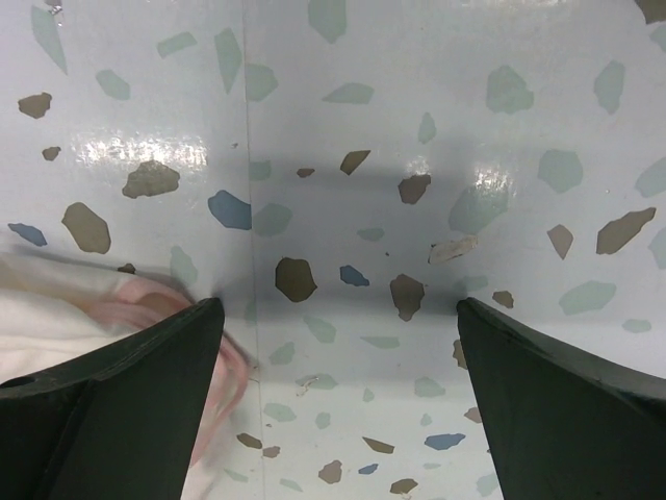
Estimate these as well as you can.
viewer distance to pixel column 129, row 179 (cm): 12.6
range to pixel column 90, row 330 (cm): 13.2
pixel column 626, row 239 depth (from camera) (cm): 13.6
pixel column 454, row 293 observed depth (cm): 14.8
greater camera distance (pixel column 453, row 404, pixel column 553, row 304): pixel column 453, row 404
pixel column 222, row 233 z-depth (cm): 13.6
